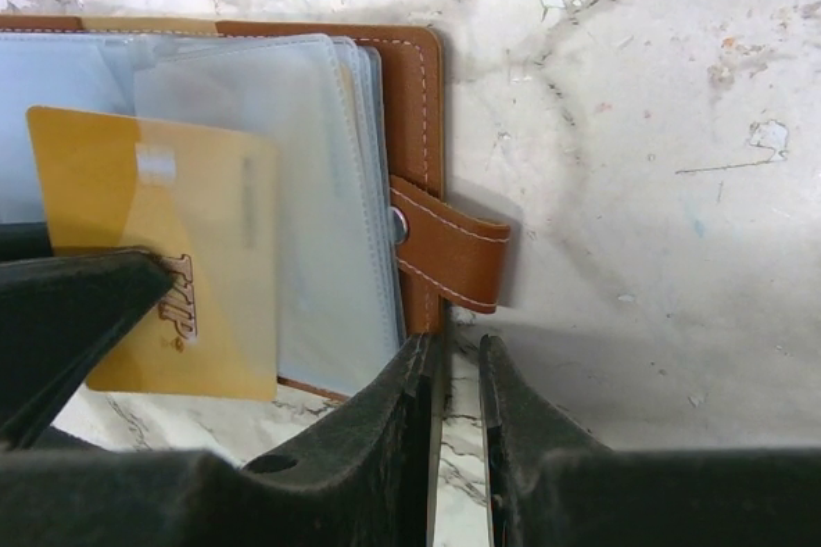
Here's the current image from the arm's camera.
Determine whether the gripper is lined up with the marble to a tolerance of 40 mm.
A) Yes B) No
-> B) No
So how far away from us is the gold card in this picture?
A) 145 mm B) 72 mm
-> A) 145 mm
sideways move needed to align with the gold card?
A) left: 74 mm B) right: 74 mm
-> A) left: 74 mm
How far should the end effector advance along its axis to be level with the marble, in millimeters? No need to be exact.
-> 9 mm.
